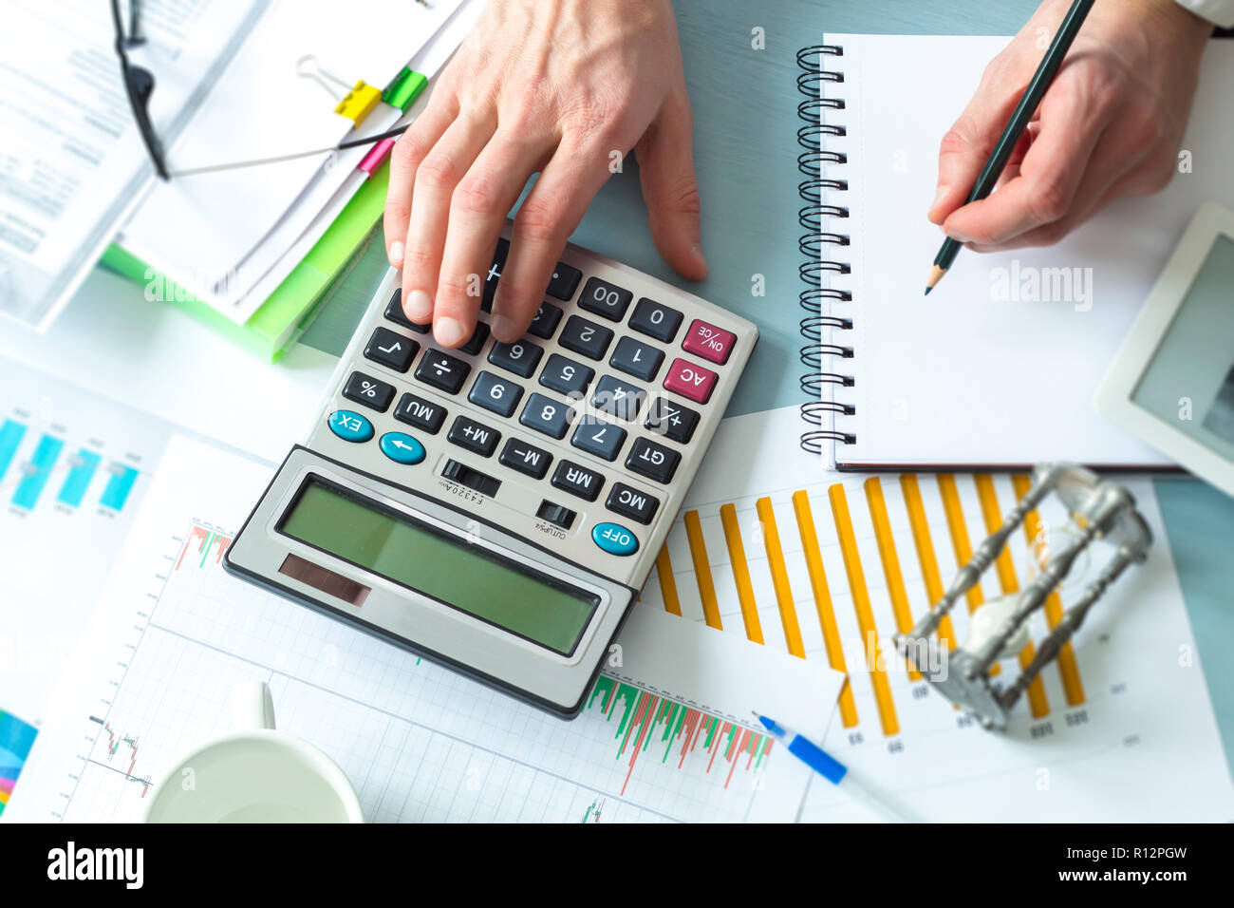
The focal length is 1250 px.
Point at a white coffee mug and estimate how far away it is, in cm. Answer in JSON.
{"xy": [254, 775], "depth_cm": 43.5}
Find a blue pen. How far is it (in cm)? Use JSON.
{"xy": [831, 768], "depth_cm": 47.3}
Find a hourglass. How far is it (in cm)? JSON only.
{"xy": [1016, 609], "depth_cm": 42.6}
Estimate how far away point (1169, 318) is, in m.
0.494
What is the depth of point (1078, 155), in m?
0.481
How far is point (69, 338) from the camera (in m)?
0.518
